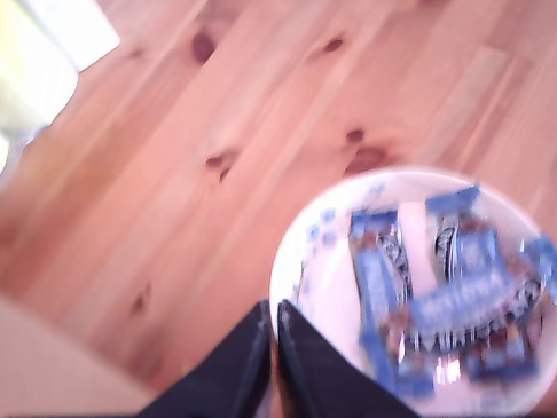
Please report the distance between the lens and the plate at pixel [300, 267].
40.2 cm
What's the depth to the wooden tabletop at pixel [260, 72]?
51.0 cm
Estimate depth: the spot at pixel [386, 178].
40.2 cm
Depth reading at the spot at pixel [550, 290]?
33.2 cm
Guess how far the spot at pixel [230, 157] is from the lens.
47.7 cm
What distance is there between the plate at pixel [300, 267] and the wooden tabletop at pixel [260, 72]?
21.2 cm
